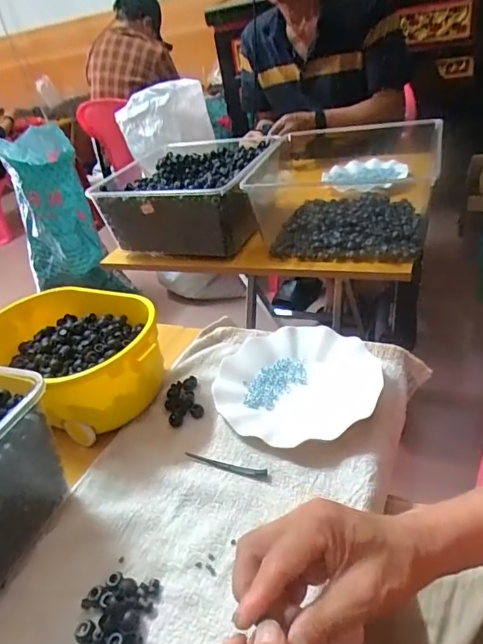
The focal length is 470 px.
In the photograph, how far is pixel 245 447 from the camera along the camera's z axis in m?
0.48

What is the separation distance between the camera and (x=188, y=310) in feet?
5.85

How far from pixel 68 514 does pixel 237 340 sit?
29.9 centimetres

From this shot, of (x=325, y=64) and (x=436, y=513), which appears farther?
(x=325, y=64)

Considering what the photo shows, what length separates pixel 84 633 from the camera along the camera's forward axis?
36.0cm

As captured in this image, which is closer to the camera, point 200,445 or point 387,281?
point 200,445

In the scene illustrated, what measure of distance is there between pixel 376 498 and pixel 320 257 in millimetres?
459

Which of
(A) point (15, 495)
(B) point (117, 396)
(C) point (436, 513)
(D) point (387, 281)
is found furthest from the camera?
(D) point (387, 281)

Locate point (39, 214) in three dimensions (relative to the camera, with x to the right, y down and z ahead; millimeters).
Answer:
(-636, -337, 1491)

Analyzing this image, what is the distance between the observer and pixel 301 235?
0.84 metres

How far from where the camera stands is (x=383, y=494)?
1.424 feet

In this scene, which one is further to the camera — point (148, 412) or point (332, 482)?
point (148, 412)

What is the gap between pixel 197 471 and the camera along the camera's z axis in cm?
47.3

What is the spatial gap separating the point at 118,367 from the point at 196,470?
5.18 inches

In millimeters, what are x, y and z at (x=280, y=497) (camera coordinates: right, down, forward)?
(36, 162, 436)

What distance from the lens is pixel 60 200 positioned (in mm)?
1463

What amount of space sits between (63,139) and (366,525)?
1.63 m

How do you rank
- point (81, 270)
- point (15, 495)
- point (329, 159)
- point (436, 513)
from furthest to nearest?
point (81, 270)
point (329, 159)
point (15, 495)
point (436, 513)

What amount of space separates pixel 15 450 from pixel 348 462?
0.976ft

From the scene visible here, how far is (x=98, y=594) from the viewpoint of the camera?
38.1cm

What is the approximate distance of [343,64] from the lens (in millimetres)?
1223

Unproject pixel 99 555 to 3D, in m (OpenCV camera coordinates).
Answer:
(-0.124, 0.204, 0.415)

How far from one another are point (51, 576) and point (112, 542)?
0.06m
